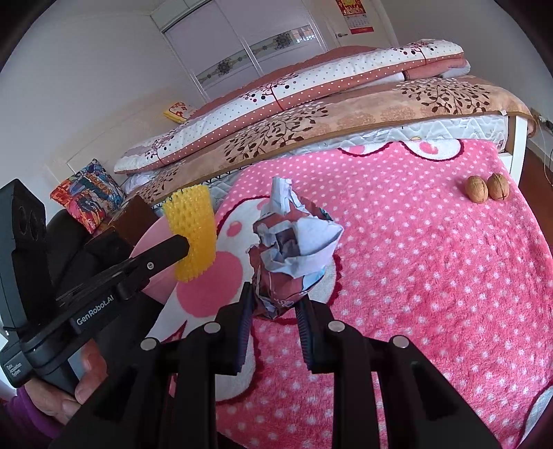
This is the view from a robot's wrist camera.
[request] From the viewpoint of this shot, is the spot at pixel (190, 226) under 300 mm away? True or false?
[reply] True
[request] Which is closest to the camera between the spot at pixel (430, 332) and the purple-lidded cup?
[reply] This image doesn't seem to have a purple-lidded cup in it.
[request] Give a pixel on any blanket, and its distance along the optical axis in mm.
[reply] (432, 276), 159 mm
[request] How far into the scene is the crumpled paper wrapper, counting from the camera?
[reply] It's about 85 mm away.
